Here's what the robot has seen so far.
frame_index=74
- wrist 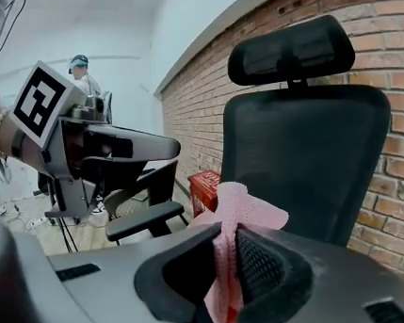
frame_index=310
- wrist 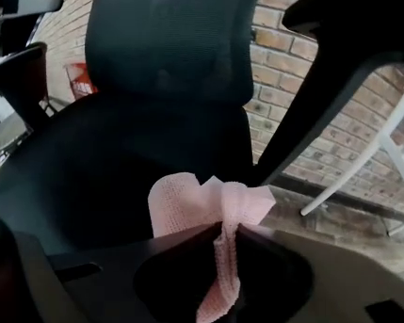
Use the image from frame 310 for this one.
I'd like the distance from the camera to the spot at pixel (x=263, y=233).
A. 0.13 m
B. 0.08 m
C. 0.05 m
B
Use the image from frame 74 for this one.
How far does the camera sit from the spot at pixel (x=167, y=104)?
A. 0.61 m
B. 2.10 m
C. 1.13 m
B
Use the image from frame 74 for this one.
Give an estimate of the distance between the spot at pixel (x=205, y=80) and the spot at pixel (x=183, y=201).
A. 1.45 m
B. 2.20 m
A
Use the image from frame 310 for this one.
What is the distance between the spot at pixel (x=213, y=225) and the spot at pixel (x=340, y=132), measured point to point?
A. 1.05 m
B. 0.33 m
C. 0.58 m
C
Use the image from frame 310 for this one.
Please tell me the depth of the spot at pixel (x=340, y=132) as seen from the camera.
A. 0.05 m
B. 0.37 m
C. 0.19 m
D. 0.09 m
B
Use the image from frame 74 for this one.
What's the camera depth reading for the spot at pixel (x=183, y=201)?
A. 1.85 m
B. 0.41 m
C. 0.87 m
A
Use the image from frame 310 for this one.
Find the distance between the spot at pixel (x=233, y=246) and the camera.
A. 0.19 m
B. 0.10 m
B
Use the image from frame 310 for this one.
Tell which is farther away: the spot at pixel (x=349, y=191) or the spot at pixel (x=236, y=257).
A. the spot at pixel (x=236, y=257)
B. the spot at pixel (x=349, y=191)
B
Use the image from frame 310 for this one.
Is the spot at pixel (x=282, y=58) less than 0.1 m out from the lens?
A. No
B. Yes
A
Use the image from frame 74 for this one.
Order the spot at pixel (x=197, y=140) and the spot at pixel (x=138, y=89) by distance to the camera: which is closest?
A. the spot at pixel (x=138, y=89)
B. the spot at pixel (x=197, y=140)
B
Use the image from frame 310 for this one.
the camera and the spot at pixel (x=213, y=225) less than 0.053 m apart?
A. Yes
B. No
B
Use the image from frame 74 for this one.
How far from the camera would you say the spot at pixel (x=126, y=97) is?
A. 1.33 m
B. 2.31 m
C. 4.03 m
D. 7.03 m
B
